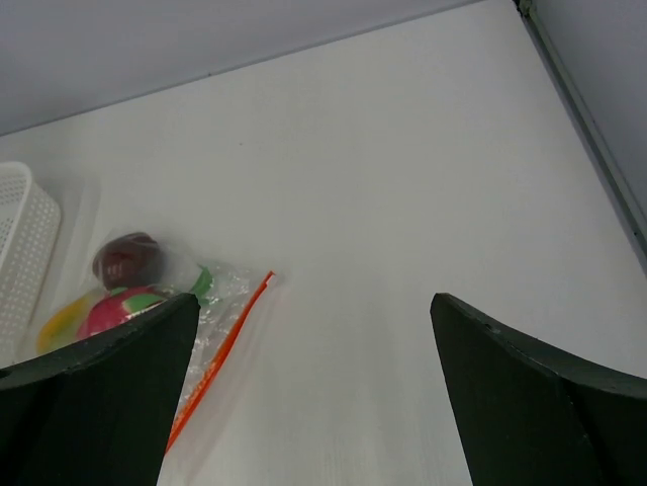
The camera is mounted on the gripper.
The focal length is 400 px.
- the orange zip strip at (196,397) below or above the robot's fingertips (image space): below
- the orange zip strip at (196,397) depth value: 17 inches
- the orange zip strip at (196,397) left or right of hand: left
